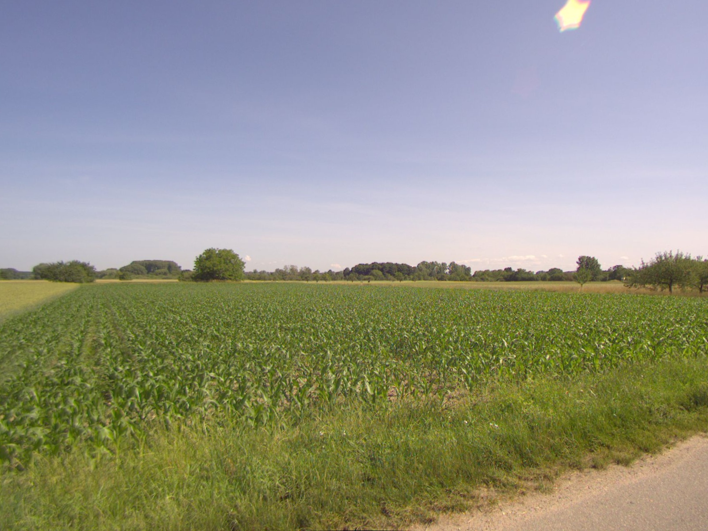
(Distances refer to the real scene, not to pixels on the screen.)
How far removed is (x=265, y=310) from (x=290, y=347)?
38.2ft

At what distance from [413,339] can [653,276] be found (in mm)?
54857

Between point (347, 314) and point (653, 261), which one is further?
point (653, 261)

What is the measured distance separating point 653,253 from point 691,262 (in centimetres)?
409

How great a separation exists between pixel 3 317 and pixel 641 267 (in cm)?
6339

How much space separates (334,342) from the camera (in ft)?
44.0

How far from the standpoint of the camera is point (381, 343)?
12.2 metres

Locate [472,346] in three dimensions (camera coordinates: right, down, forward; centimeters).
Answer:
(304, 199, 1106)

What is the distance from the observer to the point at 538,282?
220 ft

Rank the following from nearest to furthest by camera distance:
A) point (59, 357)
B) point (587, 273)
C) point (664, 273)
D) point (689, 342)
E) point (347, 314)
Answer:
point (689, 342) < point (59, 357) < point (347, 314) < point (664, 273) < point (587, 273)

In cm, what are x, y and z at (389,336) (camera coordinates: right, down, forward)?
(96, 184, 1176)

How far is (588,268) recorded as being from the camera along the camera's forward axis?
6659 centimetres

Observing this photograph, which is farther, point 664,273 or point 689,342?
point 664,273

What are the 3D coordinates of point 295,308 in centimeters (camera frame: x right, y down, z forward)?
(-342, 244, 2568)

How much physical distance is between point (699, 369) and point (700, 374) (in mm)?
243

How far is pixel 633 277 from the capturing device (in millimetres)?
55825

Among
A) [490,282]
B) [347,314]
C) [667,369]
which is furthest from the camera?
[490,282]

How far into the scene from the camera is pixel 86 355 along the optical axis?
43.4 feet

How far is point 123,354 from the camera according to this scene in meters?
12.9

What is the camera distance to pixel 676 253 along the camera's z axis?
53.8 metres

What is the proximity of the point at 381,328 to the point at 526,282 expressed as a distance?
197 ft

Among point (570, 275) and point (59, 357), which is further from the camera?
point (570, 275)

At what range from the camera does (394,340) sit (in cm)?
1262
